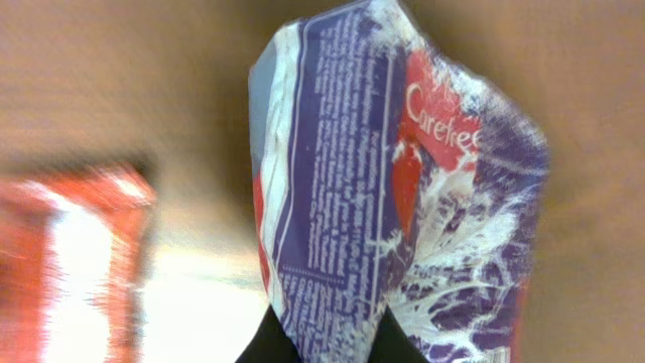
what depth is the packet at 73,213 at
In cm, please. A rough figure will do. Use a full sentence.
By my estimate, the packet at 73,213 is 14 cm from the camera.

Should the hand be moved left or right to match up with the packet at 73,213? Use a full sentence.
In this image, the packet at 73,213 sits on the gripper's left.

